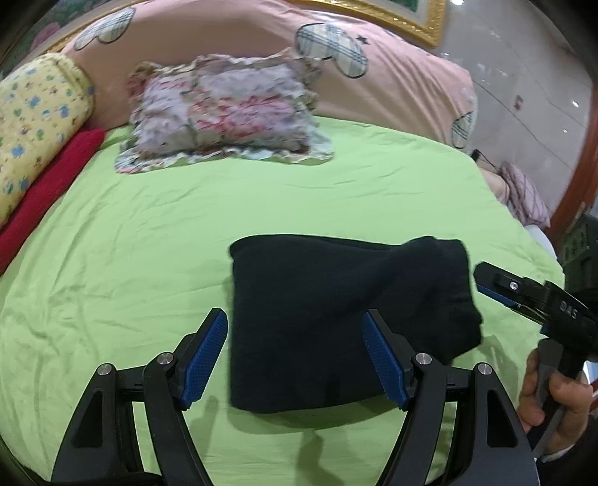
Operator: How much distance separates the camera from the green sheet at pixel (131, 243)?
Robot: roughly 25.0 centimeters
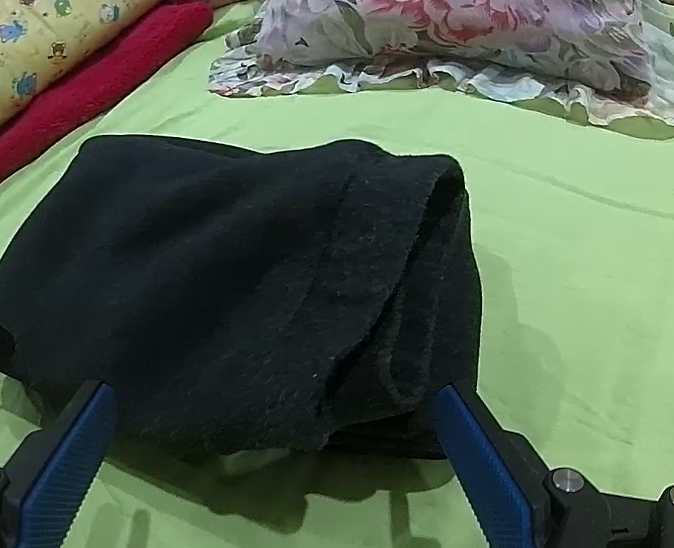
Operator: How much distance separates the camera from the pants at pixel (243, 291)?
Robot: roughly 15.6 centimeters
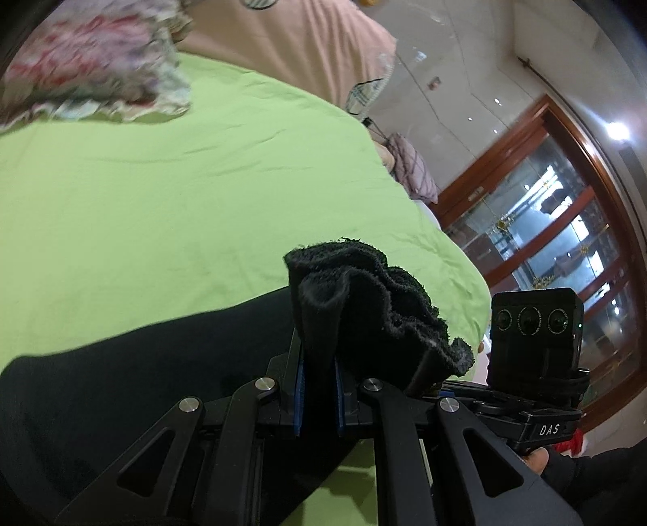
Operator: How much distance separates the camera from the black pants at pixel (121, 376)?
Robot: roughly 9.2 centimeters
